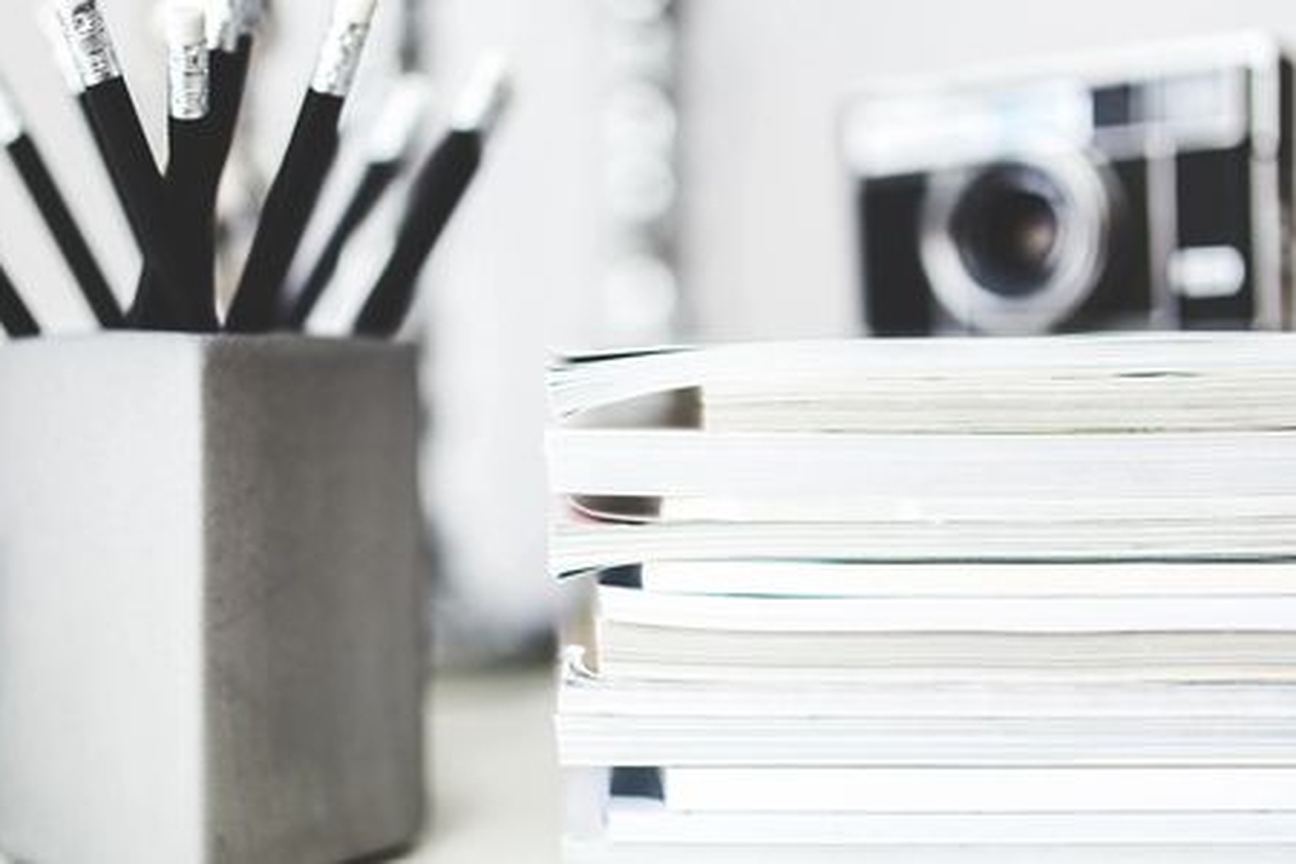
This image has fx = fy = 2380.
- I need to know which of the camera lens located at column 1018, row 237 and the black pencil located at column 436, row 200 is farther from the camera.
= camera lens
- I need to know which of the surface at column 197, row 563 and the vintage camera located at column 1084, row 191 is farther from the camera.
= vintage camera located at column 1084, row 191
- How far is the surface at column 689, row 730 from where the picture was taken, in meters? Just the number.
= 0.421
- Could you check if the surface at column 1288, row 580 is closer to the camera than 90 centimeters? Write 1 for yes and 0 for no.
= 1
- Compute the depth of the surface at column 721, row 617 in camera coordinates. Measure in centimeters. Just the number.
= 42.1
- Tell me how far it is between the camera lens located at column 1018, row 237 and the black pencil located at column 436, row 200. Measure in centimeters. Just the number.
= 20.2
